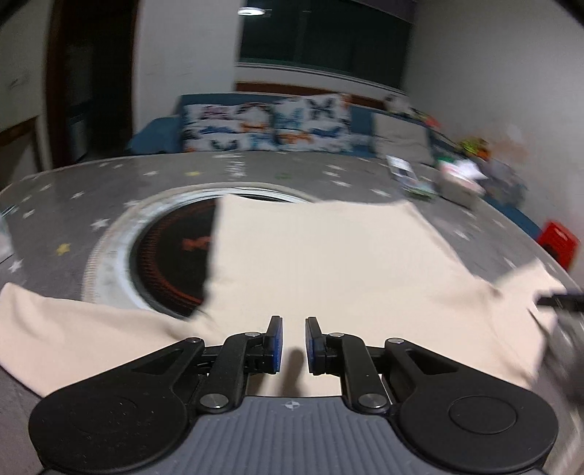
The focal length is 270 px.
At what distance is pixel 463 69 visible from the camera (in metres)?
1.824

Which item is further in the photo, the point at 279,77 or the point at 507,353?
the point at 279,77

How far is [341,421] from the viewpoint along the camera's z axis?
5.3cm

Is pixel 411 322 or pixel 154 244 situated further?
pixel 154 244

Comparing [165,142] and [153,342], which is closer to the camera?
[153,342]

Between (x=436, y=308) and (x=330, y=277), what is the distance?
10.5 cm

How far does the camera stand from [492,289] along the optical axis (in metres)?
0.237

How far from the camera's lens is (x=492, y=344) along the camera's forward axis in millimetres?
194

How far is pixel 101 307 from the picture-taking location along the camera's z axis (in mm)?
183

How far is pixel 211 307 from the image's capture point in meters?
0.201

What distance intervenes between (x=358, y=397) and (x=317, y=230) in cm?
26.1

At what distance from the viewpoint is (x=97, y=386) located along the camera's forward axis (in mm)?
54

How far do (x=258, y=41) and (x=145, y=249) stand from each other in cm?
284.0

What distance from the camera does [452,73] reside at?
6.457 ft

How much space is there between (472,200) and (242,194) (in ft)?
1.496

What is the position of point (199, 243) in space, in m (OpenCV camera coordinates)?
(-0.101, -0.014, 0.279)

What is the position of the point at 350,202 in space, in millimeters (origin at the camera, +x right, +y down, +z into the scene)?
(86, -83, 401)

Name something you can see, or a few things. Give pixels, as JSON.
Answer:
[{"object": "silver ring", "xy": [164, 263]}]
